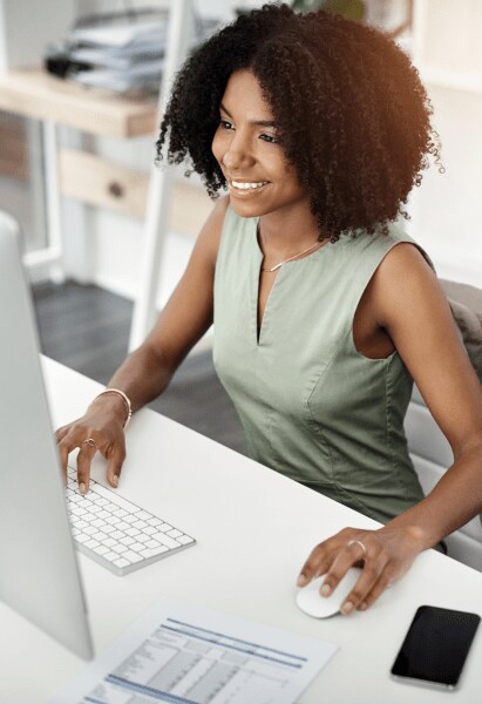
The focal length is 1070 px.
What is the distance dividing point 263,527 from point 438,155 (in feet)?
2.03

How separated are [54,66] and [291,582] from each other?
2370mm

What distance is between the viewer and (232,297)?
1550 millimetres

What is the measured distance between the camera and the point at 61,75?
312 centimetres

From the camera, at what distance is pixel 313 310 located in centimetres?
147

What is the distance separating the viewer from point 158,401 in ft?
9.97

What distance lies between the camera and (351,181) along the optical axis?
1.41 meters

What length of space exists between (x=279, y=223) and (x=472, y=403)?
0.39 m

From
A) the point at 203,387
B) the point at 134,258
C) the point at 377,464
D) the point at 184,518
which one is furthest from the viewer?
the point at 134,258

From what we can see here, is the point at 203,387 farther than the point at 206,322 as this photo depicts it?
Yes

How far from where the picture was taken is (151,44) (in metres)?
3.03

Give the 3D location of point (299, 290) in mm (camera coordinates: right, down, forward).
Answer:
(81, -85, 1485)

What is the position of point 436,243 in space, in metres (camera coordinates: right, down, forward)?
(0.49, -0.27, 2.70)

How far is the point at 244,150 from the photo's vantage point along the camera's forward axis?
1417 mm

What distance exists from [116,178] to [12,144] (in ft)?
1.78

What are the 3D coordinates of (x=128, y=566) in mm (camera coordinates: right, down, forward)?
(-117, 222, 1111)

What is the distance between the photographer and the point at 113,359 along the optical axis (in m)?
3.25

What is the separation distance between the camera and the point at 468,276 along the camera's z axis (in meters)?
2.63

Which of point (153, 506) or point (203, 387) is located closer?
point (153, 506)

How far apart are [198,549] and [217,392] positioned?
76.6 inches

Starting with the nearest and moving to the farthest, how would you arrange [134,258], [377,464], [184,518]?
[184,518] < [377,464] < [134,258]

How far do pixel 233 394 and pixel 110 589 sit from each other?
534mm
